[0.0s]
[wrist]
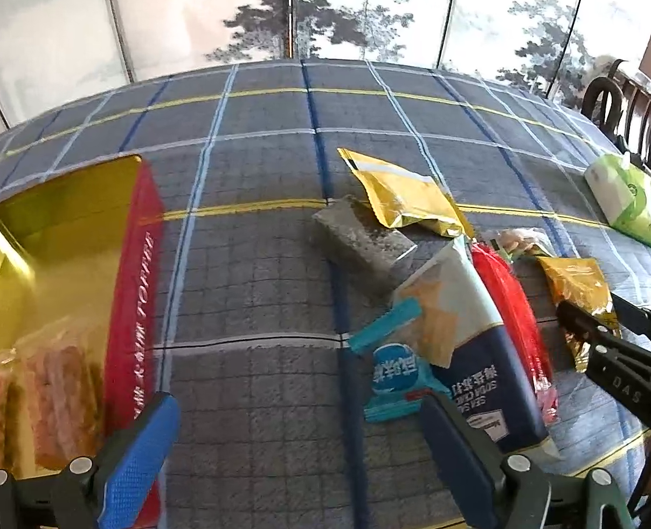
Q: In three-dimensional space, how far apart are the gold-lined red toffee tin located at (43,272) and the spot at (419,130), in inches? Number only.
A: 15.2
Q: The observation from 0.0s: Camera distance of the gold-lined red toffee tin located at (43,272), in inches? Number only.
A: 7.7
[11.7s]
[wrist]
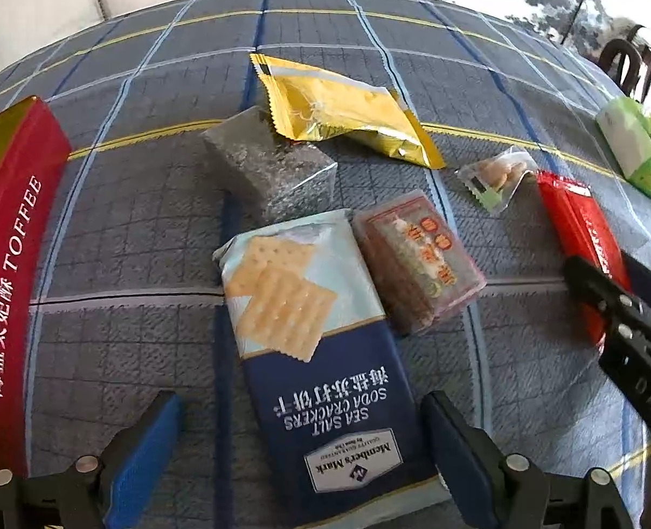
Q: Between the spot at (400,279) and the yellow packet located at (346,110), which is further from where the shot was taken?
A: yellow packet located at (346,110)
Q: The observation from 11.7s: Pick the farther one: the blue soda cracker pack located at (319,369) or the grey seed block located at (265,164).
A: grey seed block
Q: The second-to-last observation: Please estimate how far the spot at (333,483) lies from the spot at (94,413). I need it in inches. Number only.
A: 5.0
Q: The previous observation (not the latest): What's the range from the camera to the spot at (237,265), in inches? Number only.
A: 8.2
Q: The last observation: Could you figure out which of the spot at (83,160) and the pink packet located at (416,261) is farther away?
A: spot at (83,160)
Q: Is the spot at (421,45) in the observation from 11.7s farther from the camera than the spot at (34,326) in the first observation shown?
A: Yes
